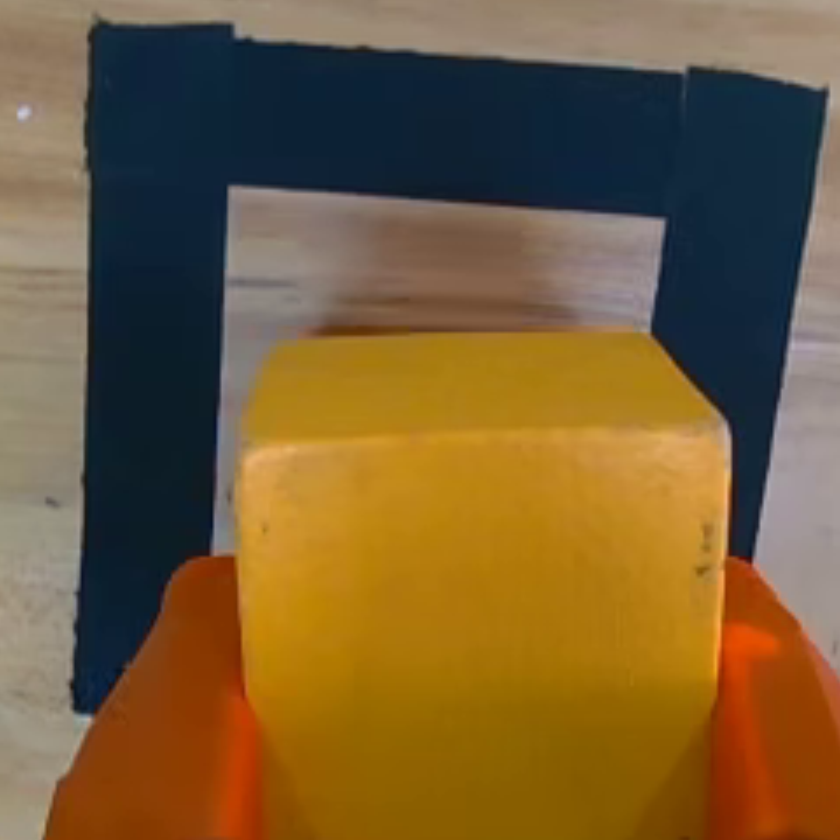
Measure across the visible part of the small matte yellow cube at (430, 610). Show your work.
Physical span ≈ 3.8 cm
Edge pixels: (243, 610), (719, 610)
Apparent span = 719 − 243 = 476 px
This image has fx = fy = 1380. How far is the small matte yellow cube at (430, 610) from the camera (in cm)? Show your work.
Distance = focal length × physical span / apparent span = 1380 × 3.8 / 476 = 11.0 cm
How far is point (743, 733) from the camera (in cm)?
11.0
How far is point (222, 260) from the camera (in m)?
0.20
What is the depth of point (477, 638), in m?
0.11
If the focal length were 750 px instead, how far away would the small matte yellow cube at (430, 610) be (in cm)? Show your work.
Distance = focal length × physical span / apparent span = 750 × 3.8 / 476 = 6.0 cm
